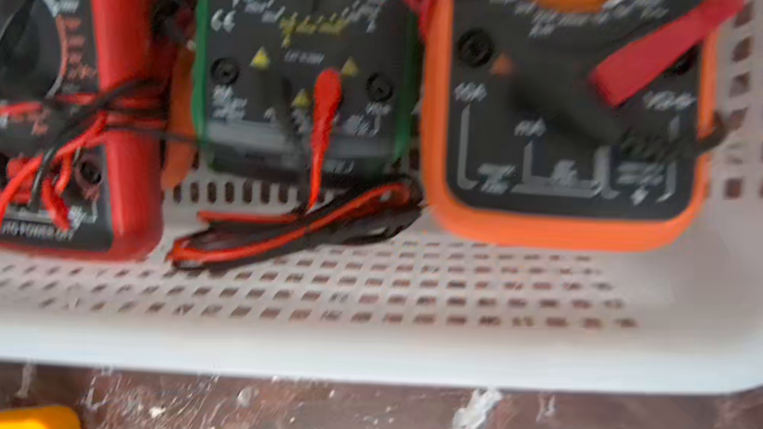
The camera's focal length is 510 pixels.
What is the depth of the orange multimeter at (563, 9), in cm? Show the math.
Physical size ≈ 8.3 cm
Edges: (419, 9), (740, 9)
Size in the image = 740 - 419 = 321 px
Distance from the camera = focal length * physical size / size in the image = 510 * 8.3 / 321 = 13.2 cm
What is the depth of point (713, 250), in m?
0.168
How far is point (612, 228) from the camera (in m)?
0.138
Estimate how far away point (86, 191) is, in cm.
19.8
